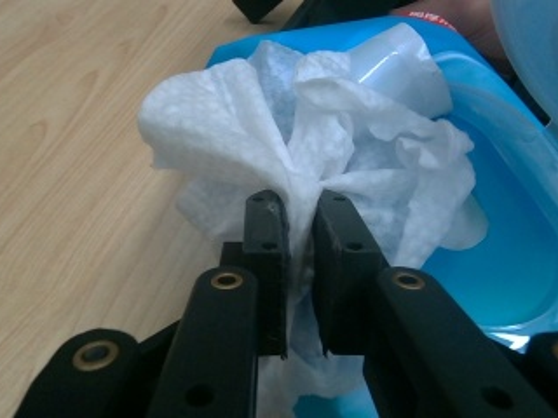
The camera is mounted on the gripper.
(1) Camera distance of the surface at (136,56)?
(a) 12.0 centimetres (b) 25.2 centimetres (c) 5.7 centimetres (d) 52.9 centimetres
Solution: b
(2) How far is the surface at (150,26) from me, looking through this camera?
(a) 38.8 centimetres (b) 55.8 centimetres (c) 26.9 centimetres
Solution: c
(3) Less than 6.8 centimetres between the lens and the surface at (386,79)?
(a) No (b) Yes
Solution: a
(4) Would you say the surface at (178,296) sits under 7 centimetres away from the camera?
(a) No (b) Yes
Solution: a
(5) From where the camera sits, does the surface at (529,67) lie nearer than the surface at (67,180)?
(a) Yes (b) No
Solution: a
